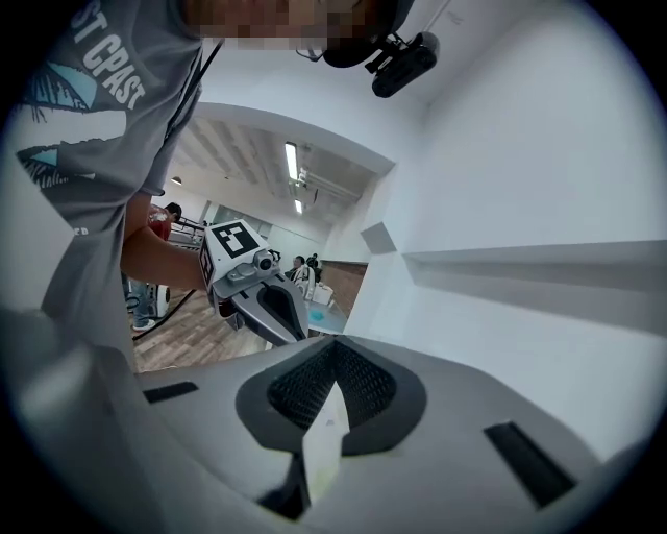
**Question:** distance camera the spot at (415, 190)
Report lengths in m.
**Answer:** In this image, the depth of the spot at (415, 190) is roughly 0.894m.

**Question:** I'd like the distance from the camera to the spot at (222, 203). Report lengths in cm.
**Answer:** The spot at (222, 203) has a depth from the camera of 428.4cm.

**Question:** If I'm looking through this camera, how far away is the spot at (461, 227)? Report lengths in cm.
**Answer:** From the viewpoint of this photo, the spot at (461, 227) is 51.5cm away.

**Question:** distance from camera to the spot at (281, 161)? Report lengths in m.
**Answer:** The camera sees the spot at (281, 161) at a depth of 3.035m.

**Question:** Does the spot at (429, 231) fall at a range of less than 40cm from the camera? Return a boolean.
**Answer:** false

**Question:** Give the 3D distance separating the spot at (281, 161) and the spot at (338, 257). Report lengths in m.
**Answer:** The distance separating the spot at (281, 161) and the spot at (338, 257) is roughly 2.538m.

